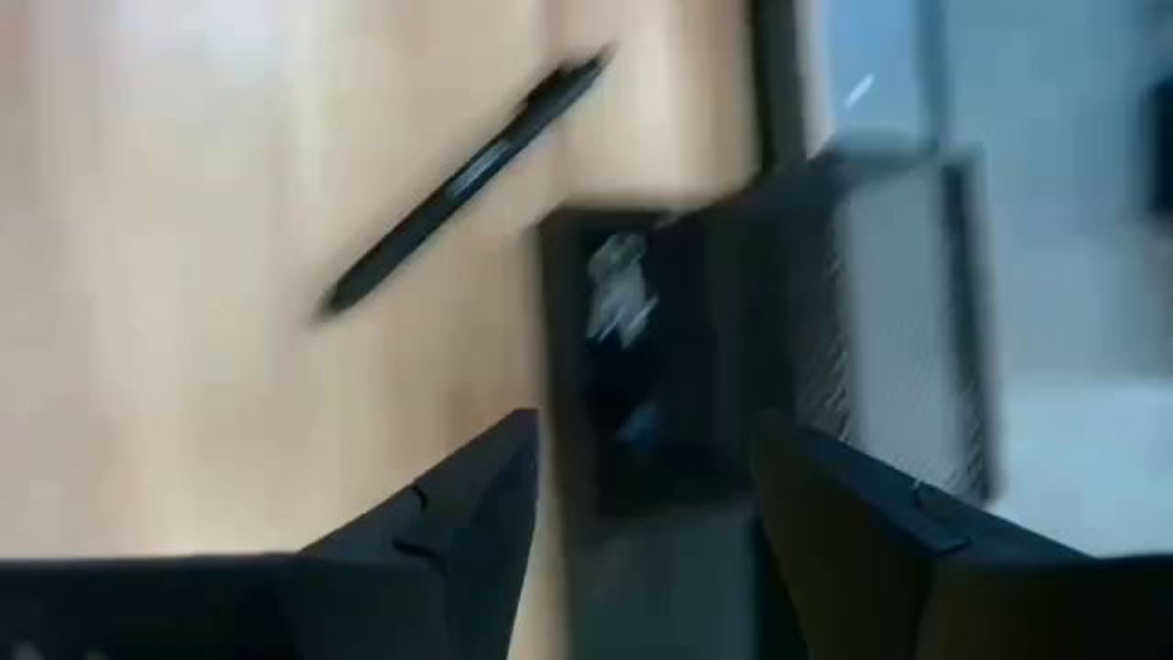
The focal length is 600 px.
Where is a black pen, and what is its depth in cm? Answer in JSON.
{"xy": [563, 85], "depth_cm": 22.5}
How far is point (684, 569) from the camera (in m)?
0.24
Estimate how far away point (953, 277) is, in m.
0.17
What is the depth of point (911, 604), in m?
0.06
